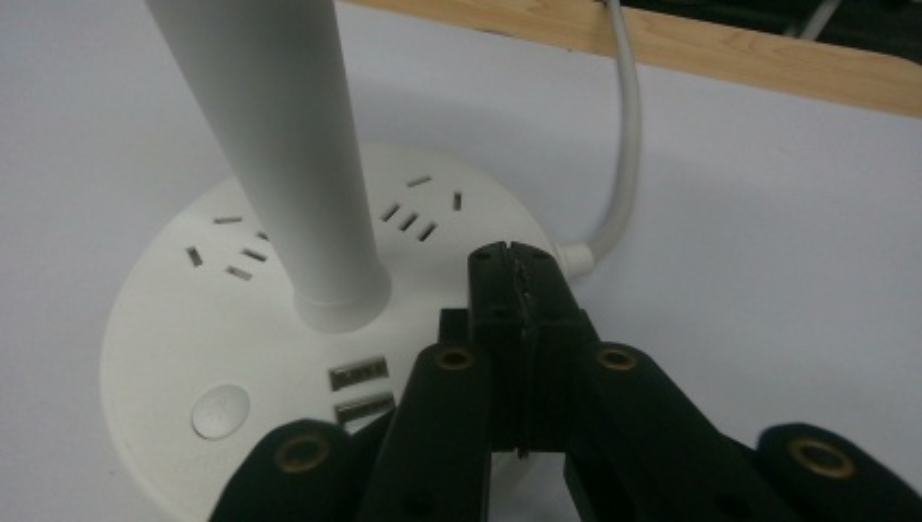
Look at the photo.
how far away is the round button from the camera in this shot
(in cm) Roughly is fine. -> Roughly 10 cm.
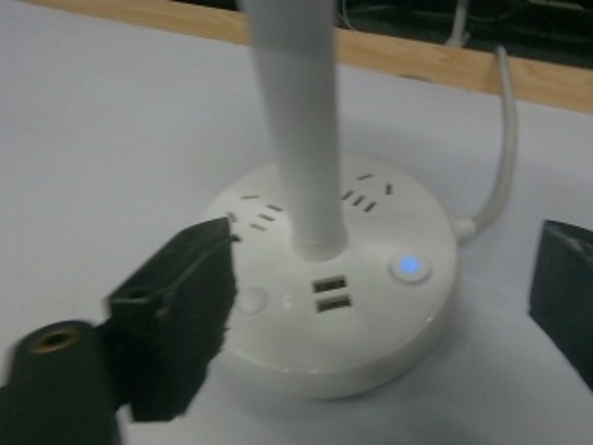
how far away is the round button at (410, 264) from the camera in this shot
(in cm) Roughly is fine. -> Roughly 16 cm.
